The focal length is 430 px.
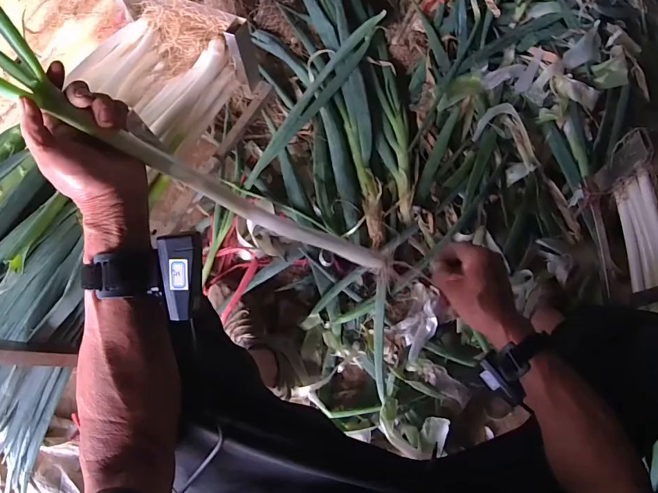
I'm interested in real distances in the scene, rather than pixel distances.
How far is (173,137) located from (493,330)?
1.776 feet

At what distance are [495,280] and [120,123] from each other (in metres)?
0.404

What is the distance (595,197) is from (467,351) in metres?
0.385

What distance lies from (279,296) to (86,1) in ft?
3.889

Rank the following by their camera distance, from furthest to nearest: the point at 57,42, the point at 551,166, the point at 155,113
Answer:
the point at 57,42, the point at 551,166, the point at 155,113

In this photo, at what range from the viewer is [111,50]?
25.58 inches

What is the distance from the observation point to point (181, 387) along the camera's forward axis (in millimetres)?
342

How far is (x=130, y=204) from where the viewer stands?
311 mm

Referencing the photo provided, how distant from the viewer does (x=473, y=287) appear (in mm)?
432

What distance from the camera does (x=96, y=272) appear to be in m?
0.295

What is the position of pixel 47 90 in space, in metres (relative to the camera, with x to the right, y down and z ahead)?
(-0.233, -0.129, 0.280)

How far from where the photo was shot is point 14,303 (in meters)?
0.475

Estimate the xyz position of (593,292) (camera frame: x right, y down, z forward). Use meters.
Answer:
(0.494, 0.095, 0.675)

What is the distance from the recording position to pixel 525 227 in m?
0.820

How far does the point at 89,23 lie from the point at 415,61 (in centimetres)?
101.6

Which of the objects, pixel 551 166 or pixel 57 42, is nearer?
pixel 551 166

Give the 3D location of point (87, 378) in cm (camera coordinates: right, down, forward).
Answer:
(-18.8, 11.1, 28.9)

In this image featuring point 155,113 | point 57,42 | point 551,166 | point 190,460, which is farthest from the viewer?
point 57,42

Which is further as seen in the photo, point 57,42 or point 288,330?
point 57,42

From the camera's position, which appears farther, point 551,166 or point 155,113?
point 551,166

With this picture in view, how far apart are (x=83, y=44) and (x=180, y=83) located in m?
0.720

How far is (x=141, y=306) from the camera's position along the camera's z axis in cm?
30.9

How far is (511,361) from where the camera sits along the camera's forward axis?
392 millimetres
